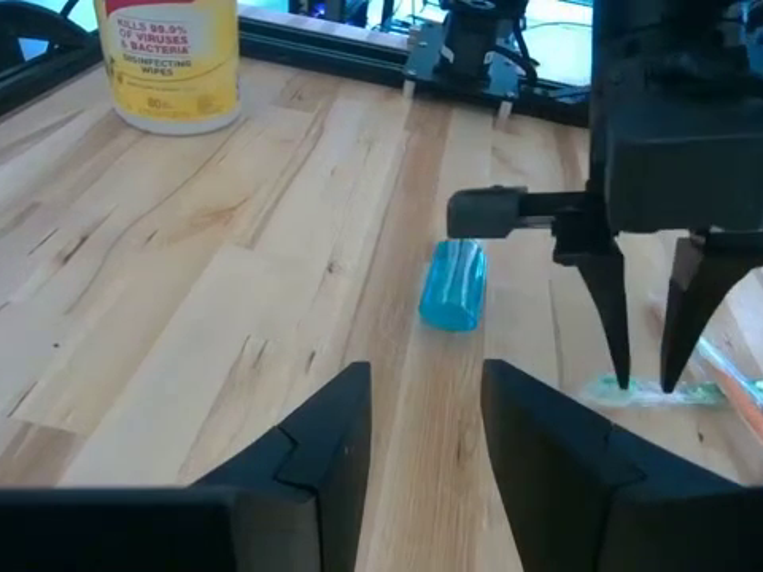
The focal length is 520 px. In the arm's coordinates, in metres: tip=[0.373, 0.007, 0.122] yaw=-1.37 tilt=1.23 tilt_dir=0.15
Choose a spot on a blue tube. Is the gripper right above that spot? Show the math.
Blue tube: at (453, 286)
Going straight down, the gripper lands: below the image
Error right in the image ~ 0.045 m
Error up in the image ~ 0.168 m
Image right, in the arm's axes = (cos(yaw), sin(yaw)) = (cos(-1.37), sin(-1.37)) = (0.199, -0.980)
Image up, in the arm's axes = (-sin(yaw), cos(yaw)) = (0.980, 0.199)
Move = error right * image right + error up * image up = 0.045 * (0.199, -0.980) + 0.168 * (0.980, 0.199) = (0.174, -0.011) m
Goal = tip + move = (0.373, 0.007) + (0.174, -0.011) = (0.547, -0.004) m
Length of the move = sqrt(0.174**2 + (-0.011)**2) = 0.174 m
Lined up (within 0.02 m)? 0.174 >= 0.02, so no
